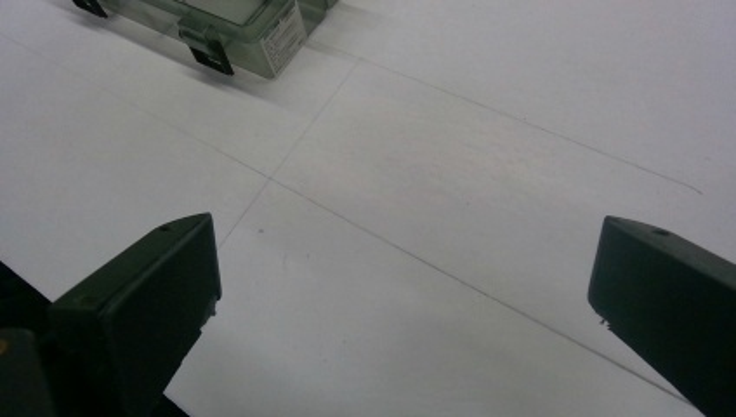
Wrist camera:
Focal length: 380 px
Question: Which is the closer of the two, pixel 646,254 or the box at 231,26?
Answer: pixel 646,254

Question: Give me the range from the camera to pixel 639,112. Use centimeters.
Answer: 19.7cm

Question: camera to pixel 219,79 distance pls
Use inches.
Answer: 9.2in

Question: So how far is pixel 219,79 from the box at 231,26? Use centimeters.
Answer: 4.8cm

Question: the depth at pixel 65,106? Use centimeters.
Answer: 23.8cm

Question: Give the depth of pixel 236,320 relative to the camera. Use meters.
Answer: 0.174m

